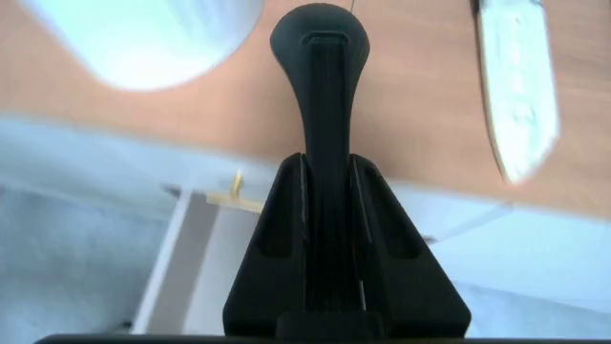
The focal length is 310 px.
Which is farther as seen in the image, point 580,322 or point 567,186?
point 580,322

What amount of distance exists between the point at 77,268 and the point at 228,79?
3.312 feet

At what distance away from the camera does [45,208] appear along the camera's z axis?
3.307 ft

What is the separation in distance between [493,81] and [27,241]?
128.6cm

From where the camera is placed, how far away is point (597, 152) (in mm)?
226

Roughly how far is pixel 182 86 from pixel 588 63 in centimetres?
33.0

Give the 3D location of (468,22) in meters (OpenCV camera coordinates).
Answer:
(0.144, -0.130, 0.274)

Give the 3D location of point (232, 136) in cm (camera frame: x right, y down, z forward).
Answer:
(-5.1, -2.4, 22.4)

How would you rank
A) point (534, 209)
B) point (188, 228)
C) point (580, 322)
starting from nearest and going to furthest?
point (534, 209) → point (188, 228) → point (580, 322)

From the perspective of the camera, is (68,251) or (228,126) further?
(68,251)

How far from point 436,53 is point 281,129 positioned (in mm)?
148

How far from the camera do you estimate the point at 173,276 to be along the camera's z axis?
1.553ft

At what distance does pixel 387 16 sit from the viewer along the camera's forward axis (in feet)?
0.908

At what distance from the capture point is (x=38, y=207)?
39.75 inches

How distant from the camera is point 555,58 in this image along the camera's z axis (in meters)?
0.261

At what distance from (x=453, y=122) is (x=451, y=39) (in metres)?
0.085

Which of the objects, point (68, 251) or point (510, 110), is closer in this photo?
point (510, 110)

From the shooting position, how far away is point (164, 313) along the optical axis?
0.466m

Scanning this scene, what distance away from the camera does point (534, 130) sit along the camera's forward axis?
0.742 ft

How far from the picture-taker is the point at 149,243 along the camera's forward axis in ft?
3.150

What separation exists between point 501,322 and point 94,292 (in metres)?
1.175

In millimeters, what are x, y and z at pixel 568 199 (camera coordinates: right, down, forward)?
(179, 20, 211)

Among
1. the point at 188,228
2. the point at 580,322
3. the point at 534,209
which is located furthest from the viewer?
the point at 580,322
